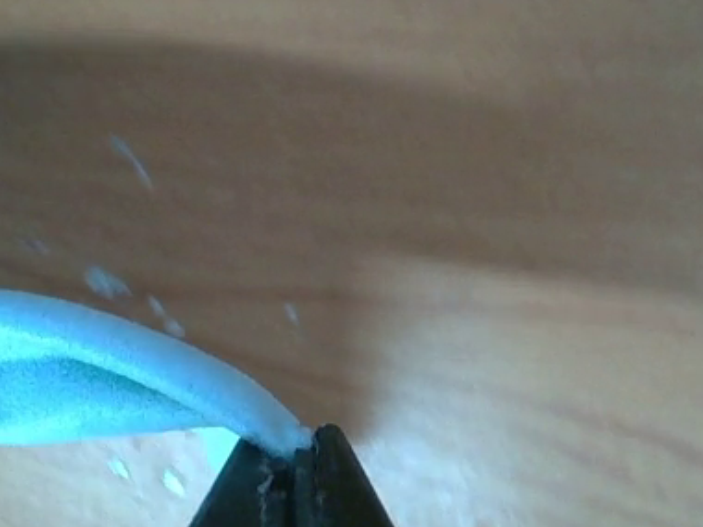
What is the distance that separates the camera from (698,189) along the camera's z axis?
11.8 cm

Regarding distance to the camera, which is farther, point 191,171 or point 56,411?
point 191,171

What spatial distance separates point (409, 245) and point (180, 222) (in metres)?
0.04

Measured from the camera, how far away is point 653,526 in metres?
0.14

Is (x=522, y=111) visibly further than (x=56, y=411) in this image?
Yes

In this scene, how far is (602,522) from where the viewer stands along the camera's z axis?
13.6 cm

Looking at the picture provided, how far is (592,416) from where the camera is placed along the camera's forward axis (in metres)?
0.13

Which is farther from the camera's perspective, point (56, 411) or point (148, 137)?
point (148, 137)

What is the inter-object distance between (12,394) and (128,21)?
69mm

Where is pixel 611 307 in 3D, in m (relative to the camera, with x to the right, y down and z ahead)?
(0.043, 0.007, 0.126)

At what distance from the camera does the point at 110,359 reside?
8.9 cm

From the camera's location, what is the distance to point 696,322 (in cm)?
12.4

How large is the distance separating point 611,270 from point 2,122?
115 mm

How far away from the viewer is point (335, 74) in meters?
0.12

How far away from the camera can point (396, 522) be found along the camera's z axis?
0.14 meters

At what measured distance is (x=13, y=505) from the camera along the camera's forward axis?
0.16 metres

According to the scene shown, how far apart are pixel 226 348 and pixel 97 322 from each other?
0.05 m

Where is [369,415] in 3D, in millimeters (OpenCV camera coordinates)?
(3, 28, 139)

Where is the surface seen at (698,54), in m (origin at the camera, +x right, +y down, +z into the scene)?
(0.052, -0.032, 0.112)

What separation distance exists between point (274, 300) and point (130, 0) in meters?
0.06

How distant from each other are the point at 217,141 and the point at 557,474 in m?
0.09
